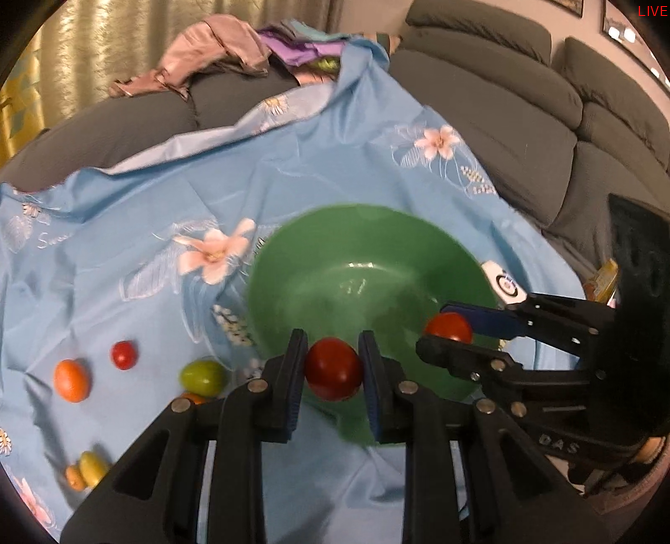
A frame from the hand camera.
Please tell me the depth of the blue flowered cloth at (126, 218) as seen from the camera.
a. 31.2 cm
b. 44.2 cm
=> a
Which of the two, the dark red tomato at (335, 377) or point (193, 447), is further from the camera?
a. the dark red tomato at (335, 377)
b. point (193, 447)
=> a
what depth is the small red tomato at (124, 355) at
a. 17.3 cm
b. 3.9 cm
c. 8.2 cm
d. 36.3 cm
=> a
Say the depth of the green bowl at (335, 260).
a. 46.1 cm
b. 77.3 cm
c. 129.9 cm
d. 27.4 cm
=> d
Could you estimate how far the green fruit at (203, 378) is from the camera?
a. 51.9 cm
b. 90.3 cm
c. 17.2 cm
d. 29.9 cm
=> c
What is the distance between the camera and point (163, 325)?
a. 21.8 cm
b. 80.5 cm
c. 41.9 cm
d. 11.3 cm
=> a
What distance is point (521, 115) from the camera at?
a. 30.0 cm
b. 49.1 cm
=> b
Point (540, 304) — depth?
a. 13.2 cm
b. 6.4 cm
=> a
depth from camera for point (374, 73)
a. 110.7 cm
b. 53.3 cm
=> b
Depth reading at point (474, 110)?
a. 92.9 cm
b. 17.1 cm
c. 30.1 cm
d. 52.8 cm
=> d
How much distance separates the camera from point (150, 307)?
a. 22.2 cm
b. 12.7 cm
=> a
